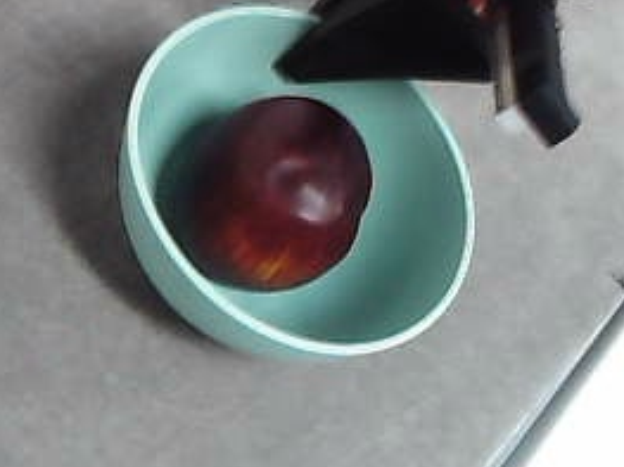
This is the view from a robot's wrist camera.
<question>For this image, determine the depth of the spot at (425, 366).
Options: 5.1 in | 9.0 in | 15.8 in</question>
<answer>15.8 in</answer>
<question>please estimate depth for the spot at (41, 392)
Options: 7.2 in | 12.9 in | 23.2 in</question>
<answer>12.9 in</answer>
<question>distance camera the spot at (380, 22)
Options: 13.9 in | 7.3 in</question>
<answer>13.9 in</answer>
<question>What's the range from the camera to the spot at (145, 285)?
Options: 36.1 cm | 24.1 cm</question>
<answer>36.1 cm</answer>
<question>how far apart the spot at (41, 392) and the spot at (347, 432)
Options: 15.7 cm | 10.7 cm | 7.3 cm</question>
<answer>10.7 cm</answer>
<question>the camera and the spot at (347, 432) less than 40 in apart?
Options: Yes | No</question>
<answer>Yes</answer>
